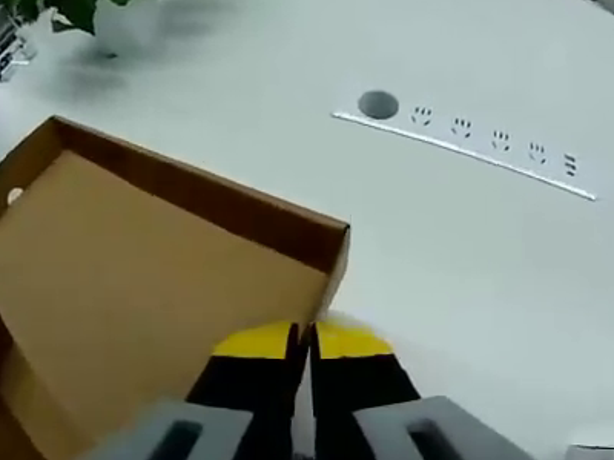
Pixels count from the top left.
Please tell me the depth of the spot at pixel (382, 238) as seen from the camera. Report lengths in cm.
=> 24 centimetres.
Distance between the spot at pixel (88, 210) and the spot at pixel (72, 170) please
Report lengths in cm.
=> 6 centimetres.
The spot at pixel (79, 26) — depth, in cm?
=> 29 centimetres.
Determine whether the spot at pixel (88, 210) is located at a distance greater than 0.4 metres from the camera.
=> Nope.
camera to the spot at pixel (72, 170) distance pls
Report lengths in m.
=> 0.23 metres.
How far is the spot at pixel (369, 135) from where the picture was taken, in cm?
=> 29 centimetres.
